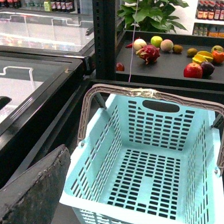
From the tips of the fingers, how far forward along the approach axis is the basket located at [143, 218]? Give it in centimeters.
Around 13.8 centimeters.
